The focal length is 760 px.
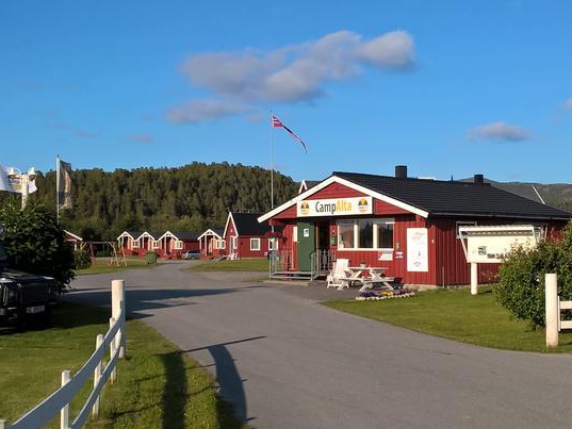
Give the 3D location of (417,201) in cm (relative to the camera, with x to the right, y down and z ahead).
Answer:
(493, -48, 2808)

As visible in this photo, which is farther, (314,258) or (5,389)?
(314,258)

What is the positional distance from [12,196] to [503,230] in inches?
666

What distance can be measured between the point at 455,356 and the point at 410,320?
549cm

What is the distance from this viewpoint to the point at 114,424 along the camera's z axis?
829cm

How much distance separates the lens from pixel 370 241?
3022 cm

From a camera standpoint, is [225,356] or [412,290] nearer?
[225,356]

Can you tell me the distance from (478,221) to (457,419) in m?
22.4

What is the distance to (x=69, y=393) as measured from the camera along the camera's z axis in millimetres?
6296

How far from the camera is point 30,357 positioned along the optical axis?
13.2m

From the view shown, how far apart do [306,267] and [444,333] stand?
18.4 m

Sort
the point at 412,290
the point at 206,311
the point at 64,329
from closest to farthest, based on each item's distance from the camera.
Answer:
the point at 64,329
the point at 206,311
the point at 412,290

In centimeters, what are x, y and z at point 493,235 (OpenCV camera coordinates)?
(672, 69, 2403)

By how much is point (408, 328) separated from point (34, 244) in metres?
10.8

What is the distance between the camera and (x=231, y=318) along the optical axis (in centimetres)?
1863

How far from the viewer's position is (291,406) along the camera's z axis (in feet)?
29.3

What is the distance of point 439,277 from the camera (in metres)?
27.1

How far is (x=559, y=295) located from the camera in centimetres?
1519

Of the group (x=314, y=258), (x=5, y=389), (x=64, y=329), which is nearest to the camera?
(x=5, y=389)

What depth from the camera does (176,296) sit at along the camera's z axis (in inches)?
1035

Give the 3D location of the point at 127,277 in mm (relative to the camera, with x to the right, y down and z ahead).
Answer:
(-8617, 3436, 41884)

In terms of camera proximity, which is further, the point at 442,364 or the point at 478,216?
the point at 478,216

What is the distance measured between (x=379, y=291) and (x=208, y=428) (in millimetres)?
18074
